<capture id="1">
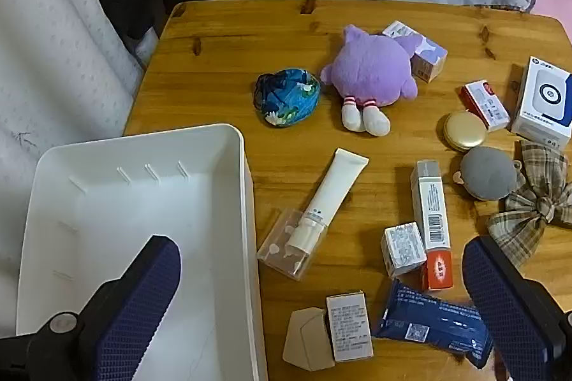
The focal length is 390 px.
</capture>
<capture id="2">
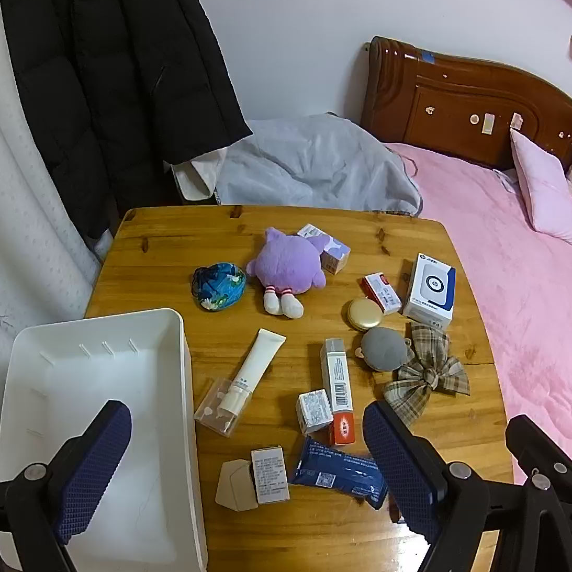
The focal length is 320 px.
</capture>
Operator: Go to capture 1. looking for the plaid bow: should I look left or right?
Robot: right
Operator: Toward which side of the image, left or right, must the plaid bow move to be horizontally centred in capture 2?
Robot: left
